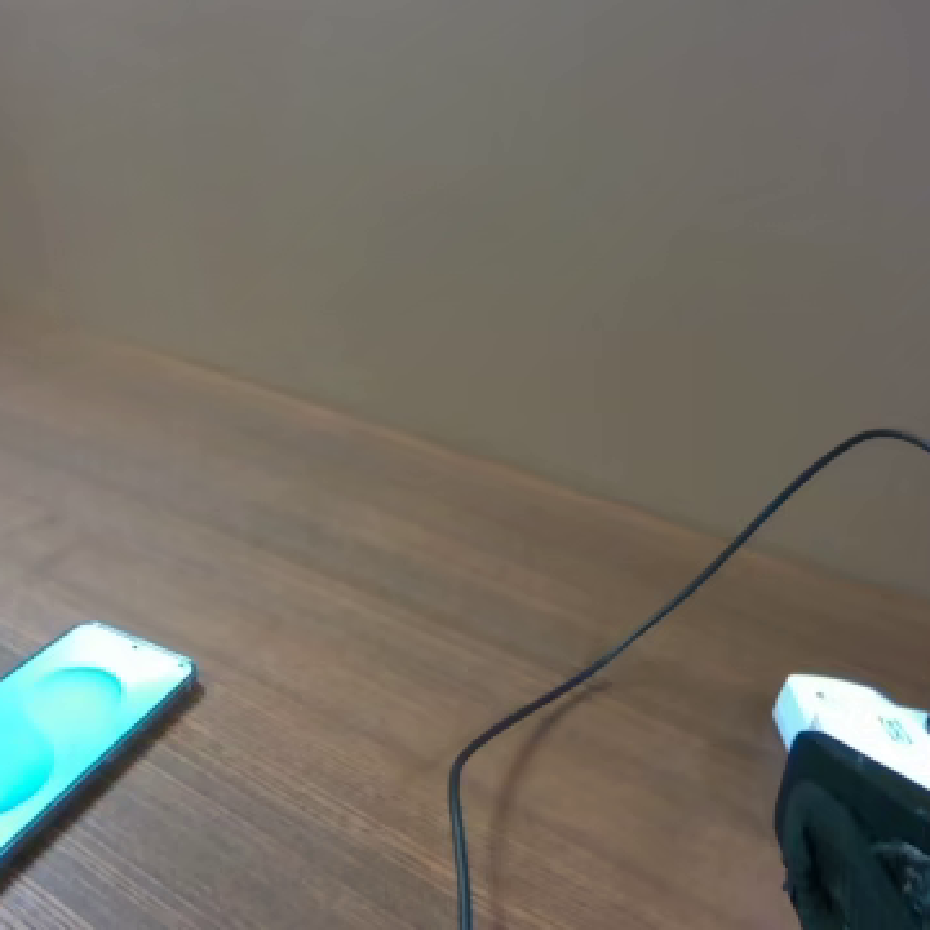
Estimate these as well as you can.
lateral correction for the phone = left
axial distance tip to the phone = 0.192 m
